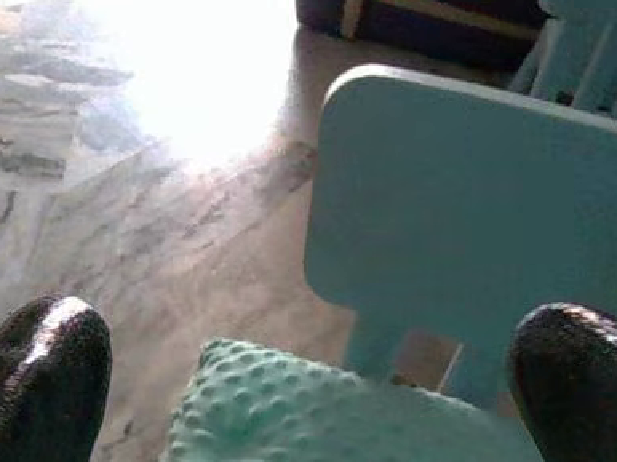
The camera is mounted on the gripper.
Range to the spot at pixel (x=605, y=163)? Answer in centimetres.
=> Approximately 45.2 centimeters.
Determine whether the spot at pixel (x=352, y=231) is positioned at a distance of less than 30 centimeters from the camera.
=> Nope.
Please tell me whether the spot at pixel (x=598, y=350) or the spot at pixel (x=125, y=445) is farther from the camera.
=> The spot at pixel (x=125, y=445).
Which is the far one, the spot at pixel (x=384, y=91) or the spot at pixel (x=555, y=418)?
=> The spot at pixel (x=384, y=91).
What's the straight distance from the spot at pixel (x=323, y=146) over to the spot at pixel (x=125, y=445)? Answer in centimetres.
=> Approximately 64.0 centimeters.
